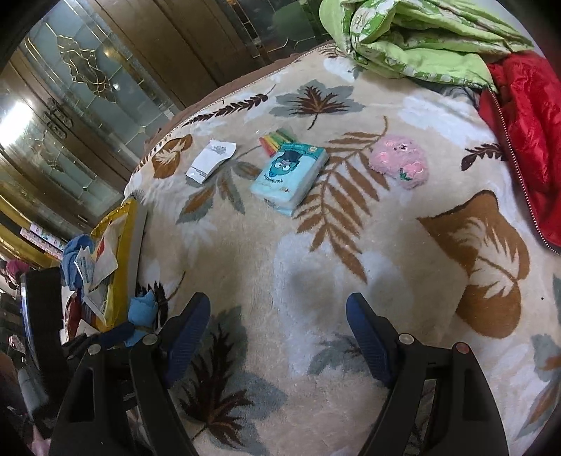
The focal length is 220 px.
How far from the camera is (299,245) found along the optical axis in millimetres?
192

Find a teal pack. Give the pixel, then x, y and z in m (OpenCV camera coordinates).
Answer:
[289, 177], at (0.010, -0.058, 0.202)

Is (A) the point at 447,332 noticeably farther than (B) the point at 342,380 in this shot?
No

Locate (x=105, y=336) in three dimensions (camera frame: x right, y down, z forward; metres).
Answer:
(-0.181, 0.104, 0.154)

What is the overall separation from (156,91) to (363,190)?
103.2 cm

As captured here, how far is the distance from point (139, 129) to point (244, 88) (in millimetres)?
818

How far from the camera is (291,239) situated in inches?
7.77

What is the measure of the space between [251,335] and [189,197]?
20.5 cm

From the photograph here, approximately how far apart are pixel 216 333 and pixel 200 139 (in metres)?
0.326

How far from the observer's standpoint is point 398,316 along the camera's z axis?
132 millimetres

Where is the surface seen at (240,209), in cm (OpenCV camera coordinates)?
(-4.2, -3.1, 23.5)

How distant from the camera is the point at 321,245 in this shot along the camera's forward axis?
0.184 m

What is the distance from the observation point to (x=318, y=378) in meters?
0.134

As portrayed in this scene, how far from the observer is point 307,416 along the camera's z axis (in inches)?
4.65

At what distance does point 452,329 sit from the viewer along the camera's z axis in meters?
0.101

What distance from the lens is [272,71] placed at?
0.406 metres

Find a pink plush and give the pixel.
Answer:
(399, 161)

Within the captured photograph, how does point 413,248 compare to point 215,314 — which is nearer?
point 413,248

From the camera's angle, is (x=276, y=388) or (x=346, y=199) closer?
(x=276, y=388)
